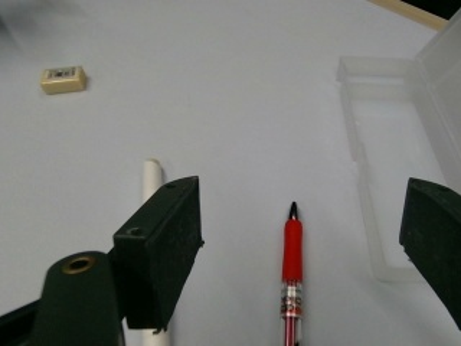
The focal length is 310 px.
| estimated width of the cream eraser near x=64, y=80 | 2cm |
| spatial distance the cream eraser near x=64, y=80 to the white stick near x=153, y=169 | 14cm |
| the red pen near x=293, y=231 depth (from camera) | 19cm |
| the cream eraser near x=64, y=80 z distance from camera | 27cm |
